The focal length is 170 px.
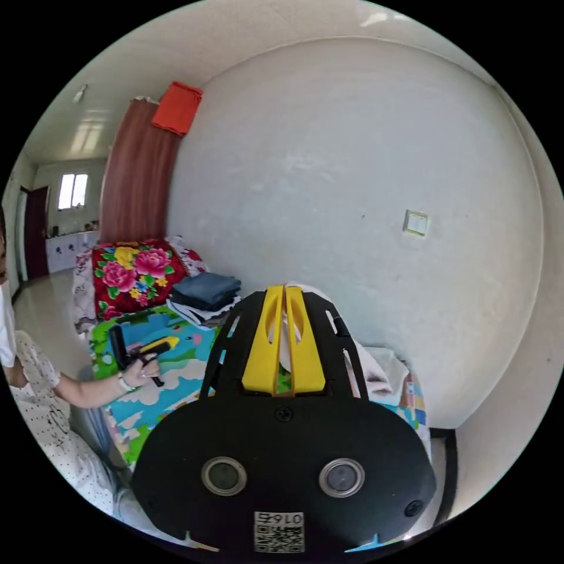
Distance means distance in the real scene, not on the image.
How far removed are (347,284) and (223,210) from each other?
1212 millimetres

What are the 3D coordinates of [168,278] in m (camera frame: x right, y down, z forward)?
(-0.973, -0.078, 1.202)

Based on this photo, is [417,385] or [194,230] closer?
[417,385]

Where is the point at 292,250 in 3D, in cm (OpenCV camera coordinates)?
(6.3, -26.5, 115.1)

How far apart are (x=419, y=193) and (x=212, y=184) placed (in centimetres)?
169.0

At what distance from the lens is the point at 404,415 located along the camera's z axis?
0.547 meters

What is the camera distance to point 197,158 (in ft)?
4.436

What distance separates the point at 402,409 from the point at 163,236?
2905 millimetres

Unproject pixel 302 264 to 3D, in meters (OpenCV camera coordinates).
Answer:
(0.132, -0.163, 1.143)

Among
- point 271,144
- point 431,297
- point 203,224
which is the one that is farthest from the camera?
point 203,224

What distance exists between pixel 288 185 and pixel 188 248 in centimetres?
128.9

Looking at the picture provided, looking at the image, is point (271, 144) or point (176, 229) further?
point (176, 229)

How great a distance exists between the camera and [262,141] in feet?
3.339

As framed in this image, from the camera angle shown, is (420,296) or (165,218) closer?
(420,296)

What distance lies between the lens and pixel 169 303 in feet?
3.770

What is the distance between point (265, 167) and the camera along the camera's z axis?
107.4 centimetres

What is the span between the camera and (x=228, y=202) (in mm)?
1294

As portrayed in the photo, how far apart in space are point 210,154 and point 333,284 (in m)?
1.720

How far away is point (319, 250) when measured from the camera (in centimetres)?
107.0

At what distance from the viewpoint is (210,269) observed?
1.560m

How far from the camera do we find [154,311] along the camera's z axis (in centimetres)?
104.1

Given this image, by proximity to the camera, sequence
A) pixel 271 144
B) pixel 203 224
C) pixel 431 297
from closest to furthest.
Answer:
pixel 431 297 < pixel 271 144 < pixel 203 224

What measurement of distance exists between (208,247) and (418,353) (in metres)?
2.023
